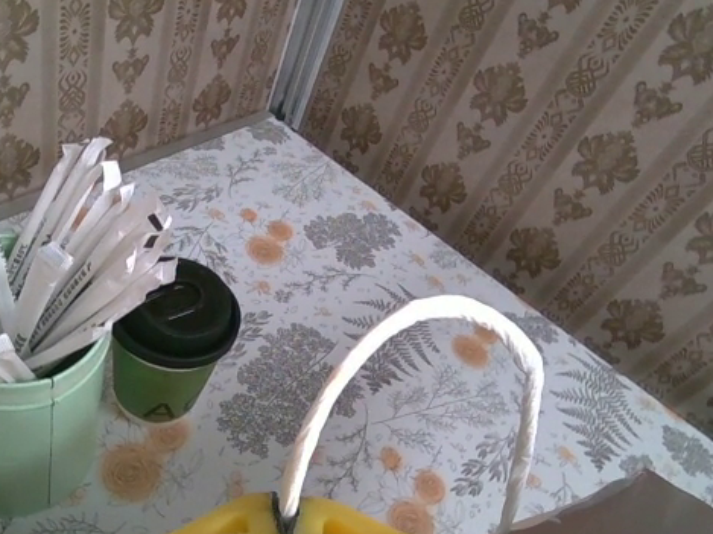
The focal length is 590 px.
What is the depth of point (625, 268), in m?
0.674
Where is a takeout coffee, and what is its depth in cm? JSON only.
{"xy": [175, 344], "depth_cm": 36.8}
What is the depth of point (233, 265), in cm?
59.9
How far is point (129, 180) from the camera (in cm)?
64.0
